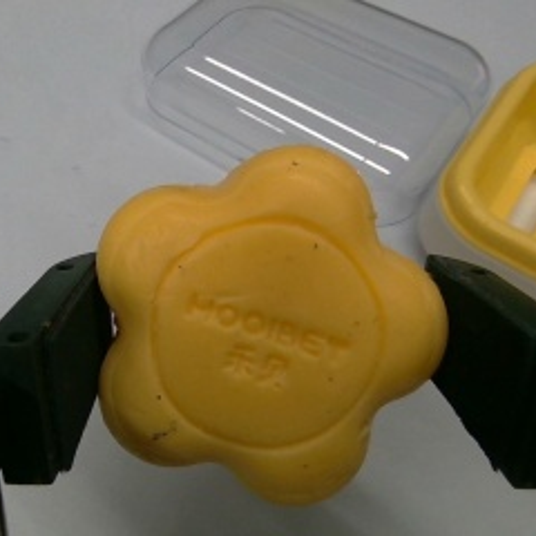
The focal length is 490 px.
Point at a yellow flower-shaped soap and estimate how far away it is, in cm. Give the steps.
Location: (280, 318)
Endpoints: (270, 153), (275, 501)
Span in the image = √((275 − 270)² + (501 − 153)²) = 348 px
Real span ≈ 5.5 cm
Distance from the camera = focal length × real span / span in the image = 490 × 5.5 / 348 = 7.7 cm
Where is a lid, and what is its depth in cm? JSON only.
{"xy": [273, 72], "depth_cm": 22.4}
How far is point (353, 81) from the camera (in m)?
0.22
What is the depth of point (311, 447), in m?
0.08
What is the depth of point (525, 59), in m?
0.23
